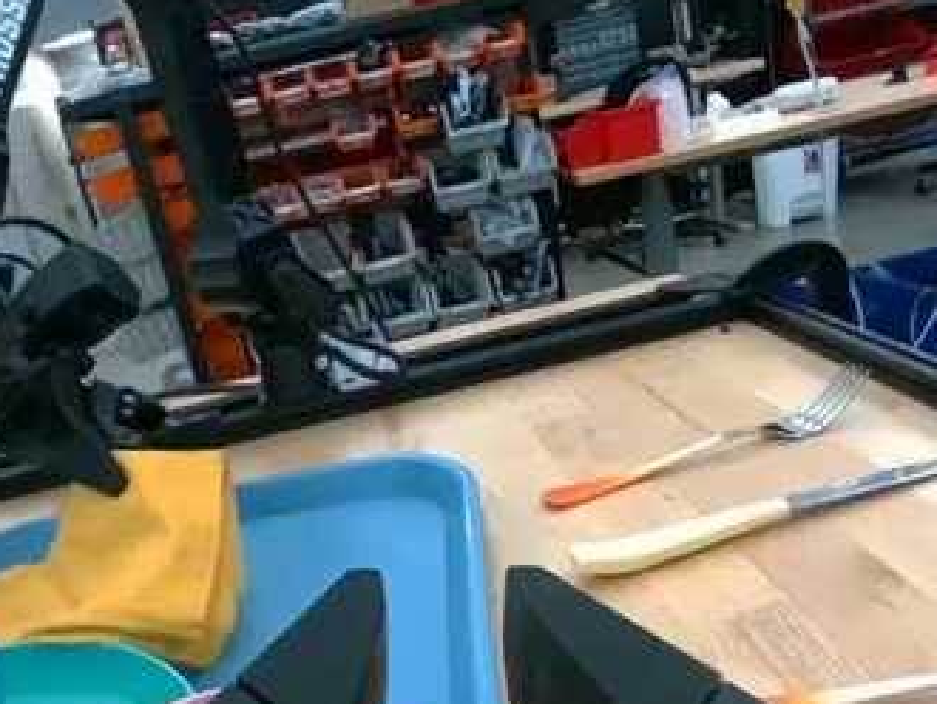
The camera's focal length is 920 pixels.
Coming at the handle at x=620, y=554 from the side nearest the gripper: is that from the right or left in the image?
Left
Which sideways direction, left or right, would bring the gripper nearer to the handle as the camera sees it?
Right
